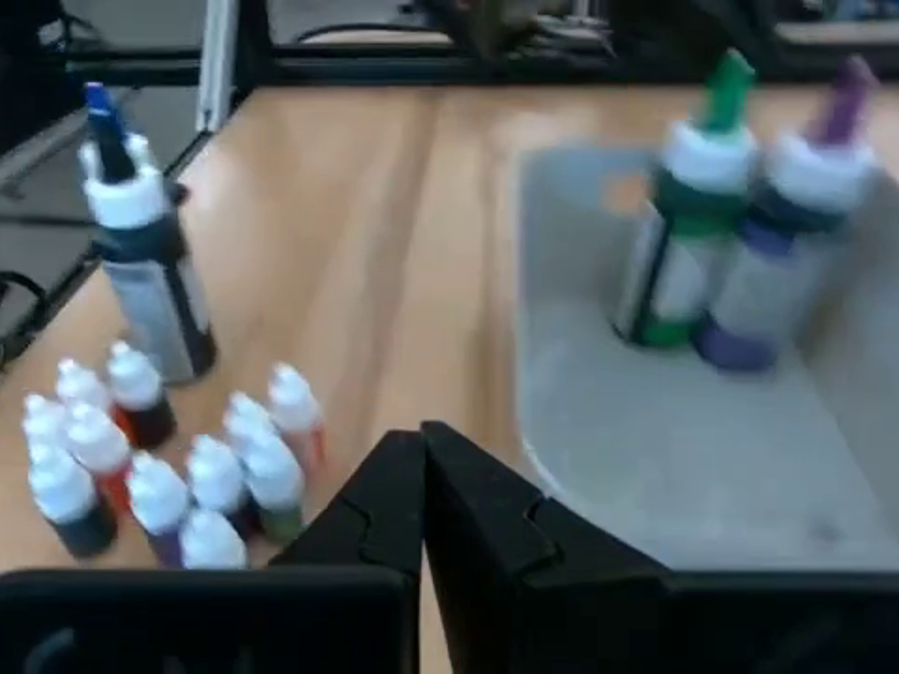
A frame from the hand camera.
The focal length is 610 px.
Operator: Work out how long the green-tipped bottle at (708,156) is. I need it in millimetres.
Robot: Approx. 116mm.
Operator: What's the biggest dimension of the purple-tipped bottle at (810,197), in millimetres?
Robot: Approx. 122mm.
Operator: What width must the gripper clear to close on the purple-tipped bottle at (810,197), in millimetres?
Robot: Approx. 36mm.
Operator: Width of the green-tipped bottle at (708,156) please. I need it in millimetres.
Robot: Approx. 33mm.
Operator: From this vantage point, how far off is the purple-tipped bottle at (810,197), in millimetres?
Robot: Approx. 210mm.
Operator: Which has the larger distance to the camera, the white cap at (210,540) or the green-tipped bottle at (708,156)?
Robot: The green-tipped bottle.
